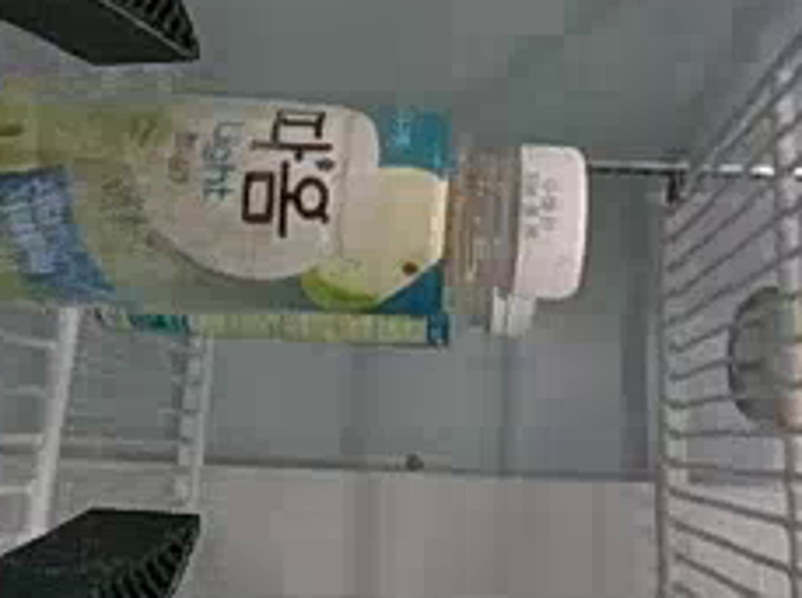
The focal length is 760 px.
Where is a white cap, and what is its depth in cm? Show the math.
Pixel: (555, 173)
Edges: (546, 298), (558, 148)
Size in pixels = √((558 - 546)² + (298 - 148)²) = 150 px
True size ≈ 3.7 cm
Depth = focal length · true size / size in pixels = 760 · 3.7 / 150 = 18.7 cm
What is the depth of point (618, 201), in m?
0.50
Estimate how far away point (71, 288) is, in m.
0.18
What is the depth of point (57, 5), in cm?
14.6
